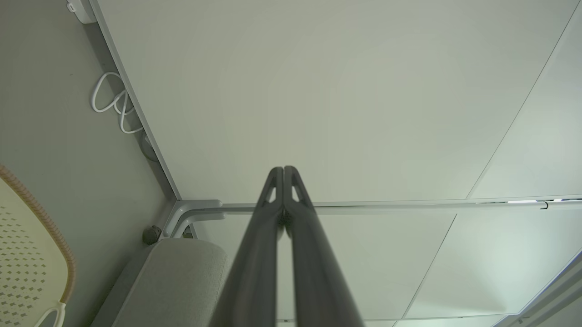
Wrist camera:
Is it the case that pixel (246, 215) lies farther from the camera than pixel (493, 28)?
Answer: Yes
Are the camera and pixel (411, 261) separated by more than 80 cm?
Answer: Yes
What is the distance between the camera and pixel (252, 93)?
Answer: About 64.6 cm
Does pixel (151, 151) fall at a range of less than 54 cm from the camera?
Answer: No
Depth of pixel (110, 310) from the viewer?
Answer: About 55.2 cm
Between pixel (411, 261) and pixel (110, 310), what's the distance?
Answer: About 122.0 cm
Determine the distance from pixel (151, 151) to pixel (493, 28).
Answer: About 111.5 cm
